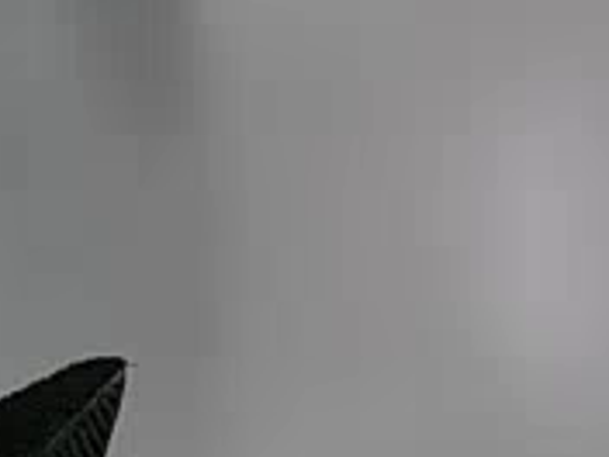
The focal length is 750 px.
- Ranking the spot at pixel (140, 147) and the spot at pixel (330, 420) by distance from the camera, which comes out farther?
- The spot at pixel (330, 420)
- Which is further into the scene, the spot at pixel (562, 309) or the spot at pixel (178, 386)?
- The spot at pixel (562, 309)
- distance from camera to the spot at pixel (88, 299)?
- 24.8 cm
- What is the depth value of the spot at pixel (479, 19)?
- 24.4 cm
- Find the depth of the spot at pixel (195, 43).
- 22.0 cm
